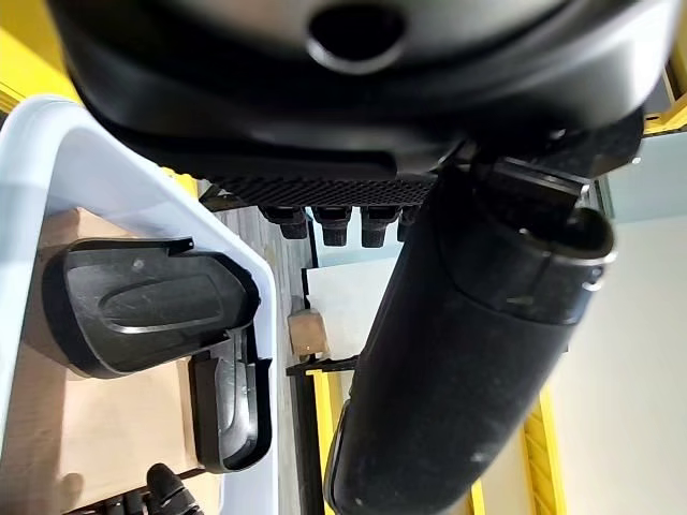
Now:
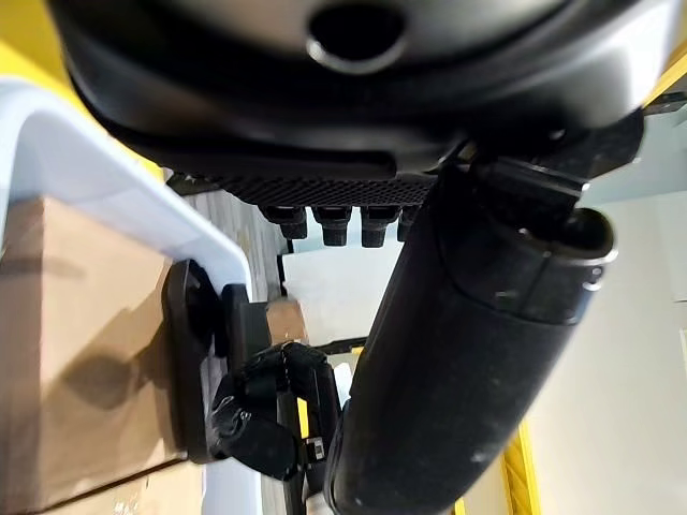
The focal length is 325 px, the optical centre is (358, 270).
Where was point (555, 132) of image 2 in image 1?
on the gripper
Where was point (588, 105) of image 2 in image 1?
on the gripper
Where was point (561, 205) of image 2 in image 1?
on the gripper
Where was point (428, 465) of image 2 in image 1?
on the gripper
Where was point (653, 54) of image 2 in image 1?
on the gripper
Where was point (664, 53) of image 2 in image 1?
on the gripper
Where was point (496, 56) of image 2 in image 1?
on the gripper
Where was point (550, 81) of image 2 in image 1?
on the gripper
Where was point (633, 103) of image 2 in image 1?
on the gripper
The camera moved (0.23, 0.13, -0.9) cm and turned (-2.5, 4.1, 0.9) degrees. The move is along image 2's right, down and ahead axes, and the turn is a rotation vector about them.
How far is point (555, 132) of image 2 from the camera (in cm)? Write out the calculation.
Match in image 1: it moves with the camera, so can't triangulate
Depth: about 5.4 cm
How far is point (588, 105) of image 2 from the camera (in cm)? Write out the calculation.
Match in image 1: it moves with the camera, so can't triangulate
Depth: about 5.0 cm
